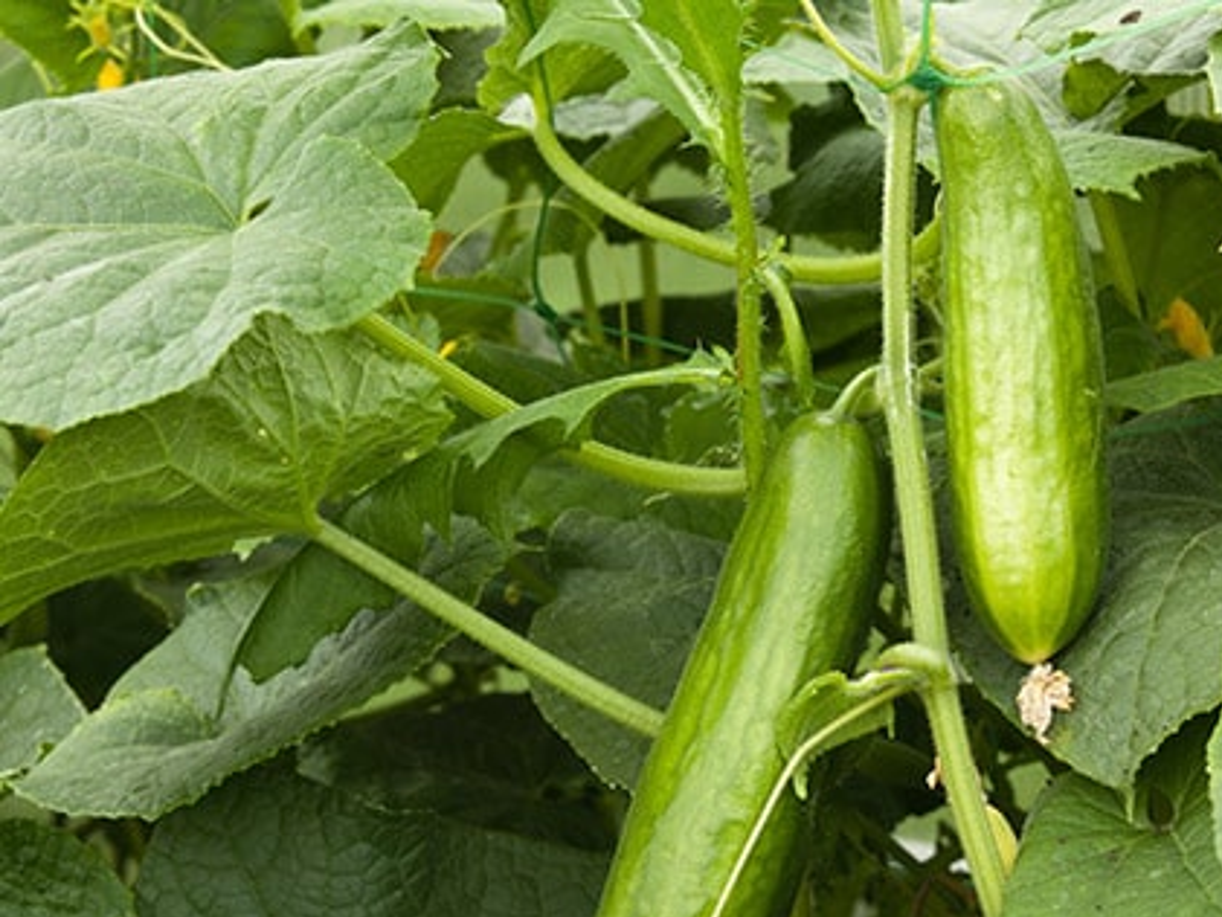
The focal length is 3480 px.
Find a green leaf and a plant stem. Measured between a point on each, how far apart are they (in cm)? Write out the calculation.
Green leaf: pixel (227, 709), depth: about 111.8 cm
Plant stem: pixel (924, 529), depth: about 88.3 cm
Difference in the image plane: about 21.6 cm
Depth difference = 111.8 - 88.3 = 23.5 cm
Distance = sqrt(difference in the image plane^2 + depth difference^2) = sqrt(21.6^2 + 23.5^2) = 31.9 cm
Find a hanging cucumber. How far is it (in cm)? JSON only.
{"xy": [730, 776], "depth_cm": 87.5}
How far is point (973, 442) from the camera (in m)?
0.882
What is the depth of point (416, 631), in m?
1.074
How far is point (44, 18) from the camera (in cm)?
131.3
